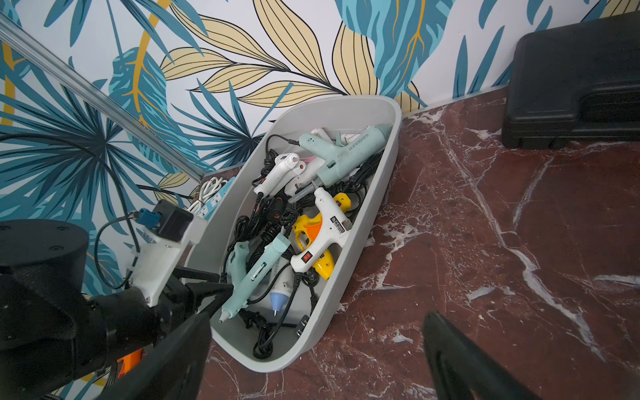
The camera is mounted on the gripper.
Input: How far does the hand have to reach forward to get level with the mint hot melt glue gun at (249, 277)? (Unit: centimetres) No need to be exact.
Output: 20
Input: Tell me whether the mint hot melt glue gun at (249, 277) is left or right of the end effector.
Output: left
